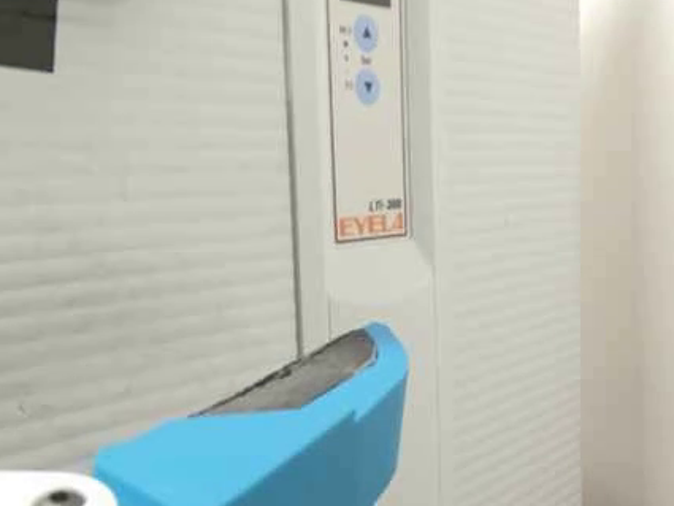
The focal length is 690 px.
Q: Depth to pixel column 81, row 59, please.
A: Looks like 11.8 centimetres.
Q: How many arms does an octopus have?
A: An octopus has eight arms.
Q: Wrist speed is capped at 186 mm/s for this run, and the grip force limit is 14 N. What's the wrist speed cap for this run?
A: The wrist speed cap is 186 mm/s.
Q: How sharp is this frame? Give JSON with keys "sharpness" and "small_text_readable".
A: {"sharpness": "somewhat soft", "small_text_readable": "partly"}
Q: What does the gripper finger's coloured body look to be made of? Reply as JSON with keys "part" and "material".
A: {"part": "gripper finger body", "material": "plastic"}
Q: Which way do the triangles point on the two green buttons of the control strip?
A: The buttons are light blue, not green, and one triangle points up while the other points down.
